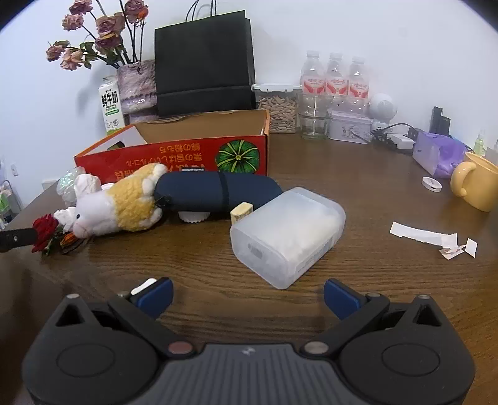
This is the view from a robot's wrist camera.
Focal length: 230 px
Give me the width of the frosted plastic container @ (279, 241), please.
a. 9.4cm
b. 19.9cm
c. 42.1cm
a. 9.4cm

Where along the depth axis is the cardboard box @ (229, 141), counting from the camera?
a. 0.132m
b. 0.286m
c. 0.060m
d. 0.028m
b. 0.286m

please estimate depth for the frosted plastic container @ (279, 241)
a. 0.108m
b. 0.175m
b. 0.175m

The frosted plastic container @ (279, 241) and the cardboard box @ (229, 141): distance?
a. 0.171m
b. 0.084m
a. 0.171m

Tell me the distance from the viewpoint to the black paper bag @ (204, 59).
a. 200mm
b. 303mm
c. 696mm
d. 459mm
d. 459mm

